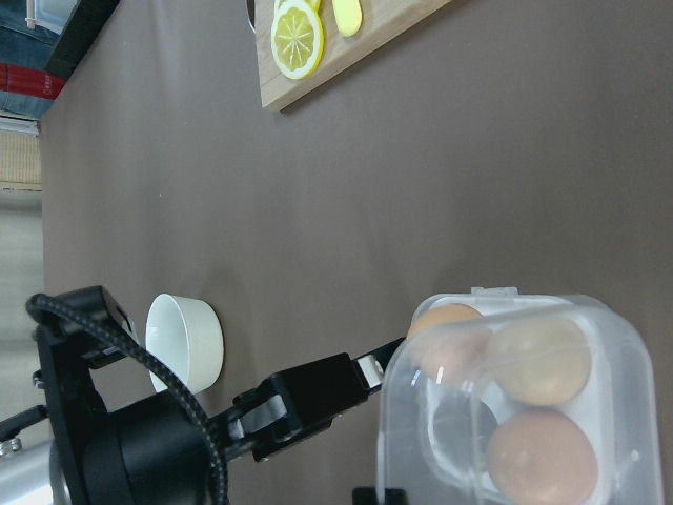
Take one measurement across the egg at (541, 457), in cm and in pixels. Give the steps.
Actual size ≈ 4.1 cm
Opposite edges: (487, 457), (595, 457)
Apparent size = 595 − 487 = 108 px
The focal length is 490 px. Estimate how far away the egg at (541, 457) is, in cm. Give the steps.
Depth = focal length × actual size ÷ apparent size = 490 × 4.1 ÷ 108 = 18.6 cm
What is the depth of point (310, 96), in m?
0.41
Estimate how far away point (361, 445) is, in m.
0.36
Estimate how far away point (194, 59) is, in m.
0.57
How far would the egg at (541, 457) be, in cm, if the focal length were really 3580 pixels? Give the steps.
Depth = focal length × actual size ÷ apparent size = 3580 × 4.1 ÷ 108 = 135.9 cm
